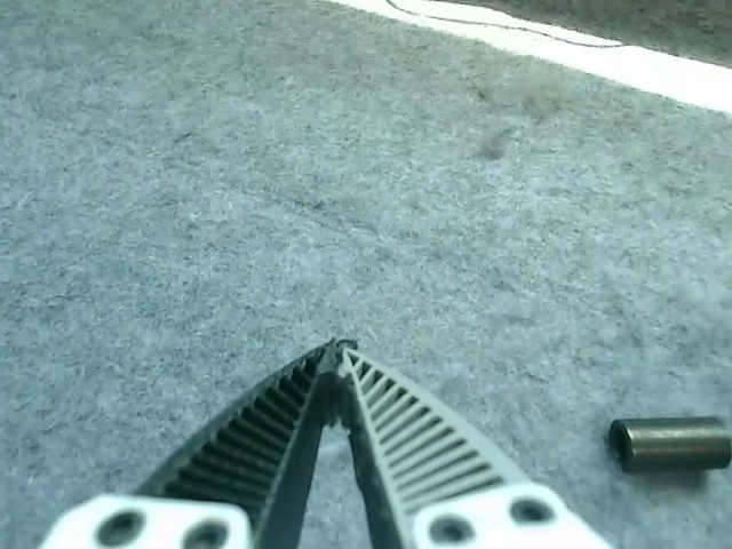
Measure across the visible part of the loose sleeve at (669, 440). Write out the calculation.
Real size: about 1.8 cm
Endpoints: (669, 417), (671, 471)
Size in the image = sqrt((671 - 669)^2 + (471 - 417)^2) = 54 px
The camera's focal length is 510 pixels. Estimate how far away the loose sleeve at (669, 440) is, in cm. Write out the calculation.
Distance from the camera = focal length * real size / size in the image = 510 * 1.8 / 54 = 17.0 cm
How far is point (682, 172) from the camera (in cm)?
25.8
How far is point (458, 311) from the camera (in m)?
0.218
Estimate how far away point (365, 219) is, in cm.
24.5
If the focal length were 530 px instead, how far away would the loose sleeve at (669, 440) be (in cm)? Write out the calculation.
Distance from the camera = focal length * real size / size in the image = 530 * 1.8 / 54 = 17.7 cm
